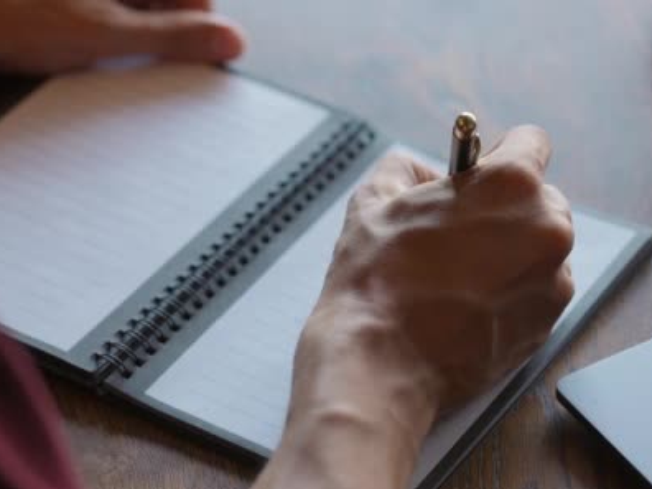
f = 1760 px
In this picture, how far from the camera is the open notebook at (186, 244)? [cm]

72.6 centimeters

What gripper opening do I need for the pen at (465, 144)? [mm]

10 millimeters

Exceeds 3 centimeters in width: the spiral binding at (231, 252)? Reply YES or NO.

NO

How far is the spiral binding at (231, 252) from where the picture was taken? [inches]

28.3 inches

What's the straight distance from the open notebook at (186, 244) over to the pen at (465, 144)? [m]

0.136 meters

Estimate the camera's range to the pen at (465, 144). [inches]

25.7 inches

